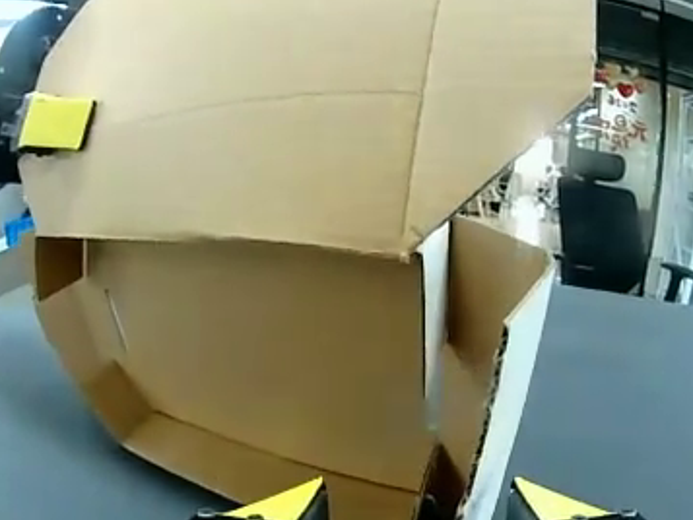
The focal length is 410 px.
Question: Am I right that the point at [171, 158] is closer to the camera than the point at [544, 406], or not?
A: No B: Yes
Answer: B: Yes

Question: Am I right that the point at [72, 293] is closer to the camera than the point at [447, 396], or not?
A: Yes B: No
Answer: B: No

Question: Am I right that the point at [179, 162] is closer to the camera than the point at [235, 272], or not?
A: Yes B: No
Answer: A: Yes

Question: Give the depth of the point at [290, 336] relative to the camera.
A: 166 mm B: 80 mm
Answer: A: 166 mm

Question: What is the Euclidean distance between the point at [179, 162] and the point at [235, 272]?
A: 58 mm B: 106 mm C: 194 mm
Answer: A: 58 mm

